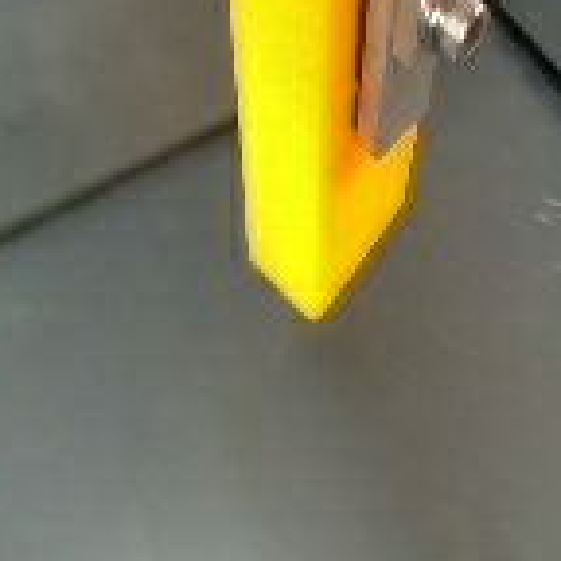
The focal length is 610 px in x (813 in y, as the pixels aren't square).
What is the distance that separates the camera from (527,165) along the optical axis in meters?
0.288

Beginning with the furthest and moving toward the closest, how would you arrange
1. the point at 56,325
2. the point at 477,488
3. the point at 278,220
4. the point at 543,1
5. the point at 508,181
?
1. the point at 543,1
2. the point at 508,181
3. the point at 56,325
4. the point at 477,488
5. the point at 278,220

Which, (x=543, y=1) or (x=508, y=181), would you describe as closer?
(x=508, y=181)

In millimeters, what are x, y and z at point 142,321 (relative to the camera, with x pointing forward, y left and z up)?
(263, 58, -12)

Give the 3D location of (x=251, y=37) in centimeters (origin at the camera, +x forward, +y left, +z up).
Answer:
(13.4, 0.7, 4.1)

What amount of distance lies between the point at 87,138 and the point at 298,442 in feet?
0.461

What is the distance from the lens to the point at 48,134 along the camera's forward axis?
0.901ft

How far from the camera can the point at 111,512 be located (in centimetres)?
23.1

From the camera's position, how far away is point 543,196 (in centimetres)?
28.0

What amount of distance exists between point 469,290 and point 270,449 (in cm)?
9.9

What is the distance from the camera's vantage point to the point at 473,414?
0.783 feet

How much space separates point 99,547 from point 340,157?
0.145m

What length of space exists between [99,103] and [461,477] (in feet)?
0.643

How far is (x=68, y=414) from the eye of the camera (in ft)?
0.811

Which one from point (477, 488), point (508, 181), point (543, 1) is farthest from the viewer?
point (543, 1)

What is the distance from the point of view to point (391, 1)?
0.110 metres

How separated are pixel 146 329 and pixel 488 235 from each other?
0.506 feet

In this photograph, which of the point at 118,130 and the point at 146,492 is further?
the point at 118,130

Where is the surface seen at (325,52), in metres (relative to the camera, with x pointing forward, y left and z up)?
(0.123, -0.009, 0.035)

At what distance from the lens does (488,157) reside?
0.291 meters

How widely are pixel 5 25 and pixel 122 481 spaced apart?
0.153 m

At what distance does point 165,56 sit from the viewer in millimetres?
284

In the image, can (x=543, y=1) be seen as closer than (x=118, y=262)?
No
